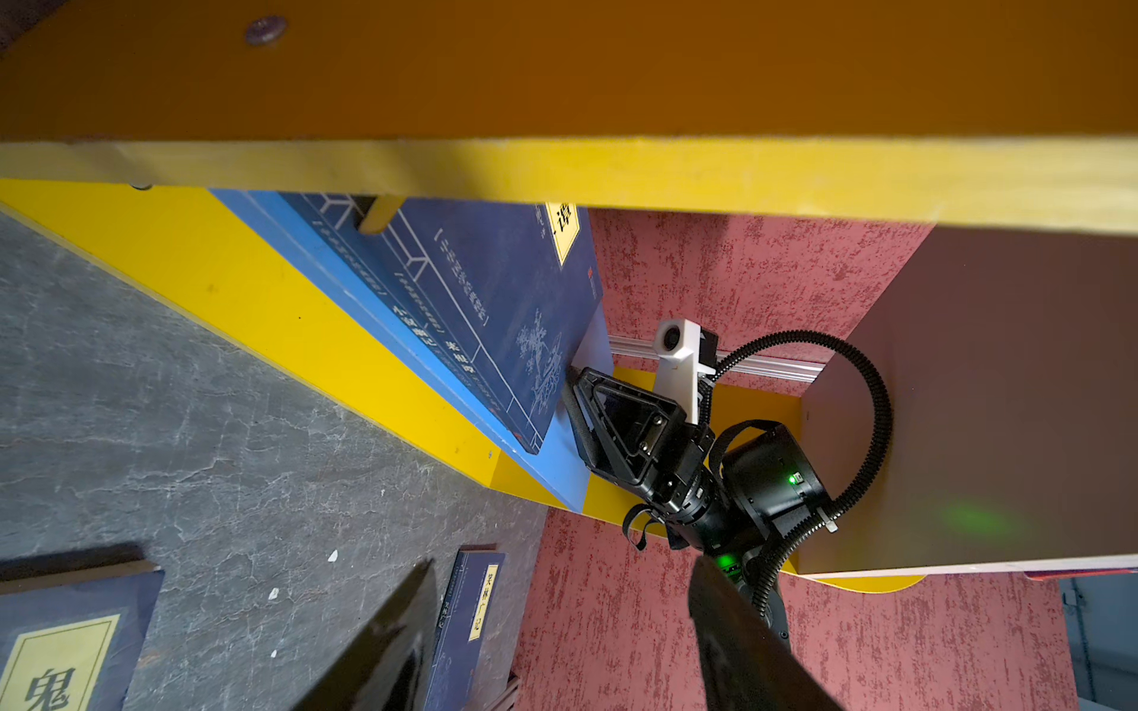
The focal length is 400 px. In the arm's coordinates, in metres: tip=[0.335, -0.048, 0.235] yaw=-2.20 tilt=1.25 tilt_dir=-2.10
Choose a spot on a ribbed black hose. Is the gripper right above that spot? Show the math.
Ribbed black hose: at (764, 569)
Where the gripper would land: (19, 421)
Error right in the picture ≈ 0.207 m
Error up in the picture ≈ -0.179 m
Picture right, in the arm's axes = (cos(yaw), sin(yaw)) = (cos(-2.20), sin(-2.20)) = (-0.589, -0.808)
Picture up, in the arm's axes = (-sin(yaw), cos(yaw)) = (0.808, -0.589)
Move = error right · picture right + error up · picture up = 0.207 · (-0.589, -0.808) + (-0.179) · (0.808, -0.589) = (-0.267, -0.062) m
Target = tip + move = (0.335, -0.048) + (-0.267, -0.062) = (0.068, -0.110) m
Length of the move = √((-0.267)² + (-0.062)²) = 0.274 m
Lined up (within 0.02 m)? 0.274 ≥ 0.02, so no
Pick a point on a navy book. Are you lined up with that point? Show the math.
Navy book: at (483, 272)
Where the gripper would land: (19, 421)
Error right in the picture ≈ 0.085 m
Error up in the picture ≈ 0.050 m
Picture right, in the arm's axes = (cos(yaw), sin(yaw)) = (cos(-2.20), sin(-2.20)) = (-0.589, -0.808)
Picture up, in the arm's axes = (-sin(yaw), cos(yaw)) = (0.808, -0.589)
Move = error right · picture right + error up · picture up = 0.085 · (-0.589, -0.808) + 0.050 · (0.808, -0.589) = (-0.010, -0.098) m
Target = tip + move = (0.335, -0.048) + (-0.010, -0.098) = (0.325, -0.146) m
Length of the move = √((-0.010)² + (-0.098)²) = 0.099 m
Lined up (within 0.02 m)? 0.099 ≥ 0.02, so no
